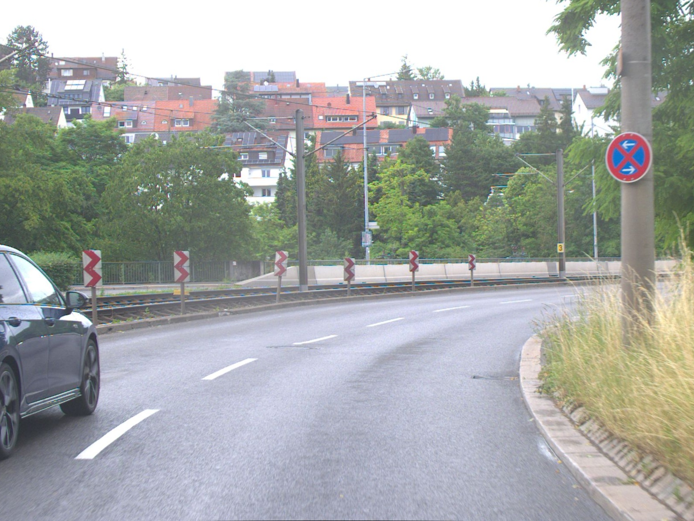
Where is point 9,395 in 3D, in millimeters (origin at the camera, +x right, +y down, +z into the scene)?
(-2214, 881, 9737)

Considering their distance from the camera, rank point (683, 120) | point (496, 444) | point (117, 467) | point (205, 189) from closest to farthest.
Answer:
point (117, 467), point (496, 444), point (683, 120), point (205, 189)

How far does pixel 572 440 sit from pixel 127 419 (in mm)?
3702

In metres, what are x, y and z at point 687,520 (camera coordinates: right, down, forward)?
(1.75, 1.32, 7.66)

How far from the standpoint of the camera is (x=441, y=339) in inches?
949

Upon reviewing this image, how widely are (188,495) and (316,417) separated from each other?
4048 millimetres

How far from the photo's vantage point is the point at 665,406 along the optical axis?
942 centimetres

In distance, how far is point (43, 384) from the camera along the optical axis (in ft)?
34.8

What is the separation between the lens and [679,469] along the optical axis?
832 centimetres

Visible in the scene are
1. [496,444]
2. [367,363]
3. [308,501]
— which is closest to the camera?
[308,501]

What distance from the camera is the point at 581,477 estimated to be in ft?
31.1

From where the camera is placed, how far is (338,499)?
8627 mm

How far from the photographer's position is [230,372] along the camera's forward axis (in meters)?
16.8

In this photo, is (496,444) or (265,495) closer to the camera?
(265,495)

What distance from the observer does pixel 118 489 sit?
29.1 feet

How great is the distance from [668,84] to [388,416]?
1360 cm

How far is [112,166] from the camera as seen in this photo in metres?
76.0

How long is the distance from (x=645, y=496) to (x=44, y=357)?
453cm

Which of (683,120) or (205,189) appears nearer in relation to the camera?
(683,120)

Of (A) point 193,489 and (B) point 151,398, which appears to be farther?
(B) point 151,398

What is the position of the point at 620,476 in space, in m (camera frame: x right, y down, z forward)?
(1.66, 1.30, 9.05)

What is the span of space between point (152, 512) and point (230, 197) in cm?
6272

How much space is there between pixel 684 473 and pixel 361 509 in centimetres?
178
